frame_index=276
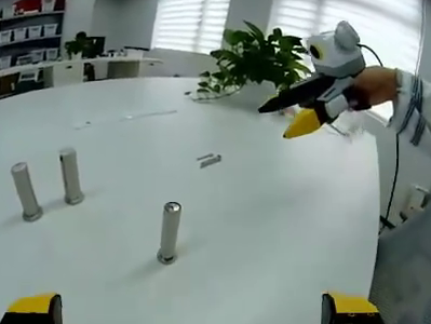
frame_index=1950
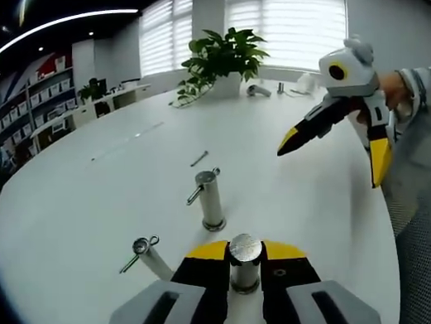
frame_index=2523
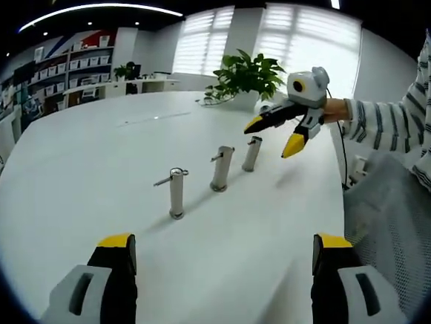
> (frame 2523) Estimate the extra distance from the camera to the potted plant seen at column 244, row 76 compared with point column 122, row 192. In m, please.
0.55 metres
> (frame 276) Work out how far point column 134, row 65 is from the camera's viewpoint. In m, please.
3.03 metres
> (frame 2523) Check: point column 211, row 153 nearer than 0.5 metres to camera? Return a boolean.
true
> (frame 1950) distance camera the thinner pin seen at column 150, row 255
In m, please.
0.10 metres
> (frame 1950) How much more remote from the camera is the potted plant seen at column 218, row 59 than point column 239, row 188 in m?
0.45 metres
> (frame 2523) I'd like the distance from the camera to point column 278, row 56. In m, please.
1.95 metres
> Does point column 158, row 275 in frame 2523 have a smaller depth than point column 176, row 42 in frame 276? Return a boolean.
true
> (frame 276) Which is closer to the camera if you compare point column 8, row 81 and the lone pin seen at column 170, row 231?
the lone pin seen at column 170, row 231
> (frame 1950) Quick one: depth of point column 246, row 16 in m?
1.84 metres
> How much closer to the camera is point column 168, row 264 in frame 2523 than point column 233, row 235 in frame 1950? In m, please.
0.05 metres
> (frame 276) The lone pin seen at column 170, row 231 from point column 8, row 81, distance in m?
4.91 metres
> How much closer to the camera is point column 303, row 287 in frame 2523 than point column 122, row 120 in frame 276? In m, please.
0.39 metres
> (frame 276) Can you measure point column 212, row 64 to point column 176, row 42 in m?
0.93 metres
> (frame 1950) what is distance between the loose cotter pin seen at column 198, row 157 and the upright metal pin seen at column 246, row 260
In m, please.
0.24 metres
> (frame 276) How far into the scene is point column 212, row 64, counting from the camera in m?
3.11 metres
